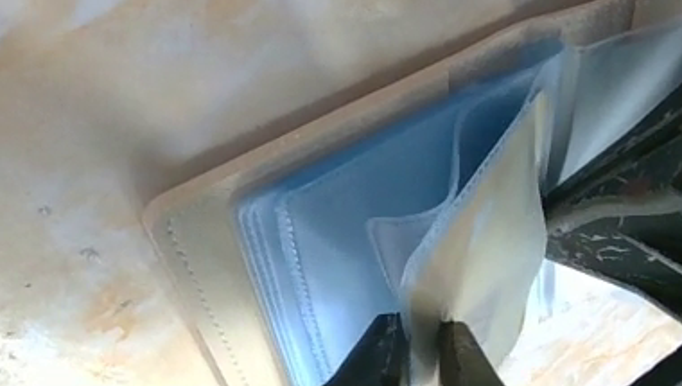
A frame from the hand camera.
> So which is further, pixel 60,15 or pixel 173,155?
Pixel 173,155.
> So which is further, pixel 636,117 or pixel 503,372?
Pixel 503,372.
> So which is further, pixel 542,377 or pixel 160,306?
Pixel 542,377.
